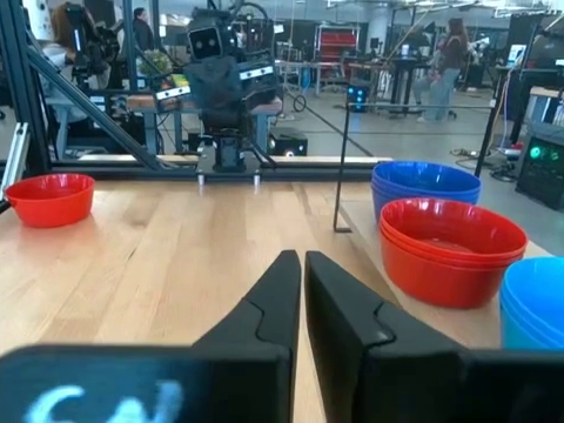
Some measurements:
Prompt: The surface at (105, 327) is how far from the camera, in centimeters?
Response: 38.9 centimeters

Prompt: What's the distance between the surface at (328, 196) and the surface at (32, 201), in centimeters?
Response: 51.1 centimeters

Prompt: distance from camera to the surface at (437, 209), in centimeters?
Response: 42.3 centimeters

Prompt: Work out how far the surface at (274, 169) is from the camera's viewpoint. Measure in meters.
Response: 0.858 meters

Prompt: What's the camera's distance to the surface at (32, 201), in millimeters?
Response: 575 millimeters

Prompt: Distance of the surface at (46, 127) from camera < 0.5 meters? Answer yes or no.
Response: no

